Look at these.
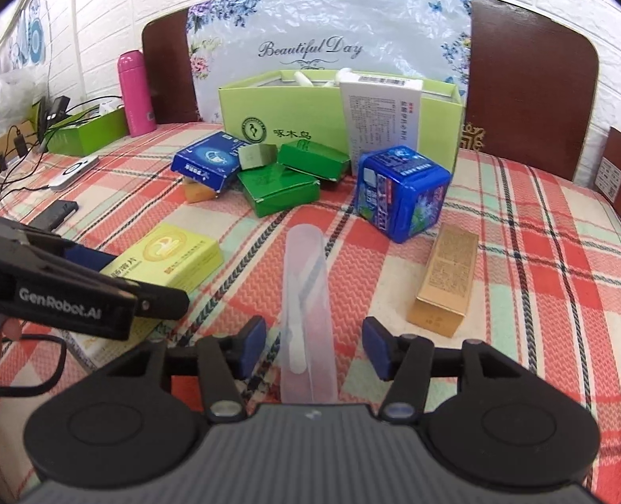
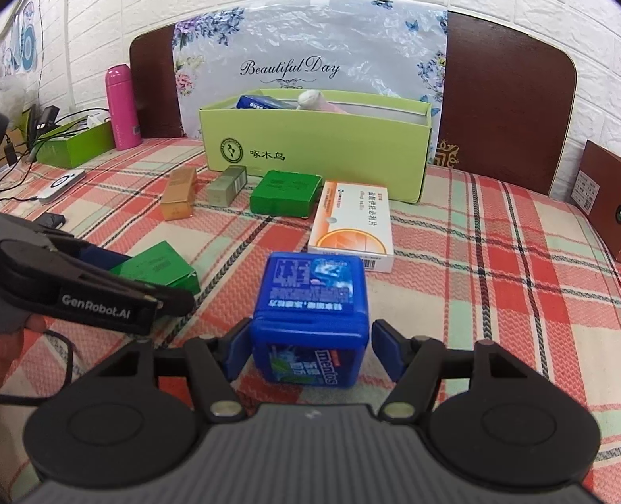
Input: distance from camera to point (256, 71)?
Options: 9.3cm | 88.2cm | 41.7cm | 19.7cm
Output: 41.7cm
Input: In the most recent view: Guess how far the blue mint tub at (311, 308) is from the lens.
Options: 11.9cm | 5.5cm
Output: 11.9cm
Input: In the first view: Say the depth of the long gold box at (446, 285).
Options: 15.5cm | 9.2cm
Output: 15.5cm
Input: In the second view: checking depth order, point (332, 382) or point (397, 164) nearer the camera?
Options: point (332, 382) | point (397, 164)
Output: point (332, 382)
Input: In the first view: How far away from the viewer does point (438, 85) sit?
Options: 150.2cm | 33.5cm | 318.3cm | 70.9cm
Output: 33.5cm
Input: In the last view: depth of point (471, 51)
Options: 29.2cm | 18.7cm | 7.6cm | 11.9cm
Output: 29.2cm
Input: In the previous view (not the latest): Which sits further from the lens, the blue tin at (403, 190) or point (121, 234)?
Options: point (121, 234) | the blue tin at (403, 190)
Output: point (121, 234)
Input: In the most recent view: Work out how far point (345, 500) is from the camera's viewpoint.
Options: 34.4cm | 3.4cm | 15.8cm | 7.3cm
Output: 3.4cm
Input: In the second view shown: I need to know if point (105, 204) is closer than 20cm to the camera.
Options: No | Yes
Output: No
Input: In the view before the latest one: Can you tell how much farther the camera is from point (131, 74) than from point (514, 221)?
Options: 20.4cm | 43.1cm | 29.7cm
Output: 20.4cm
